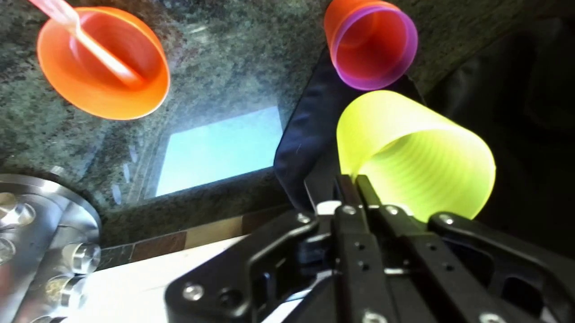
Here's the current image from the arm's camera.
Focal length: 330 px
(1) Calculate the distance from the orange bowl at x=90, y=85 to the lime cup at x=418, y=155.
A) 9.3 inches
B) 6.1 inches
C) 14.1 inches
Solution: C) 14.1 inches
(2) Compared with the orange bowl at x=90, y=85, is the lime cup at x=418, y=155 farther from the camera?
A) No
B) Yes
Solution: A) No
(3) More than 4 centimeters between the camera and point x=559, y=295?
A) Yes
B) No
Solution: A) Yes
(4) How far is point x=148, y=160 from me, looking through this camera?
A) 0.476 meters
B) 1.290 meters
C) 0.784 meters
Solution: A) 0.476 meters
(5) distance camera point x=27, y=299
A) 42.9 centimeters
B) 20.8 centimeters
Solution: A) 42.9 centimeters
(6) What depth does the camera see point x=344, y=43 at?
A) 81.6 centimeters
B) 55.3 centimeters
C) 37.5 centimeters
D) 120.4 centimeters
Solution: C) 37.5 centimeters
